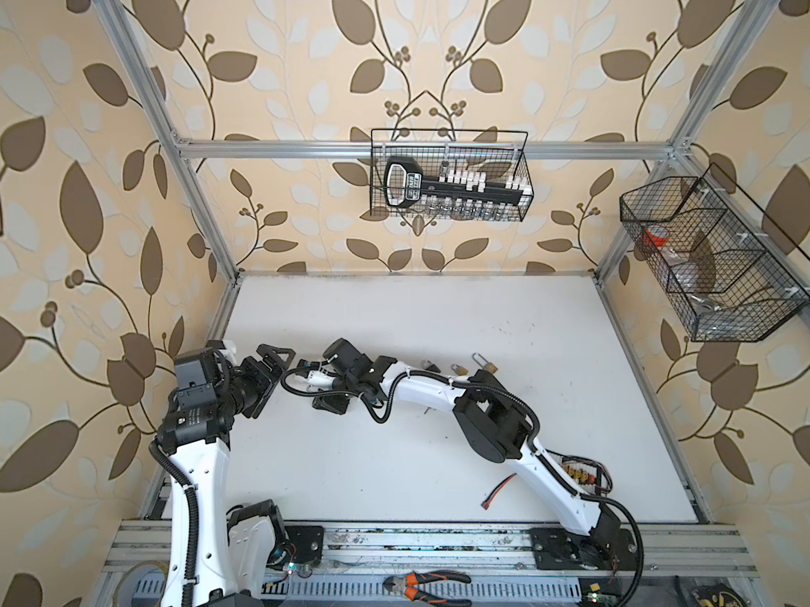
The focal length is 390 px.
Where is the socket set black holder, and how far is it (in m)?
(463, 188), 0.839 m
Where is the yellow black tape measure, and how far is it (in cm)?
(725, 606), 66.5 cm
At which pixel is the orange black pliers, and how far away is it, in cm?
(406, 585), 70.3 cm
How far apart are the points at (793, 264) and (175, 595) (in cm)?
101.8
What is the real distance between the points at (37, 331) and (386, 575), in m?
0.720
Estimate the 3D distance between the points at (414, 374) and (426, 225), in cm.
57.5
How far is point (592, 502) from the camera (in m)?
0.646
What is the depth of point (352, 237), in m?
1.158
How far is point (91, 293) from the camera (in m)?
0.701
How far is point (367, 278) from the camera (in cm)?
122.8
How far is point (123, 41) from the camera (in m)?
0.761
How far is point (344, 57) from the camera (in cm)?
80.1
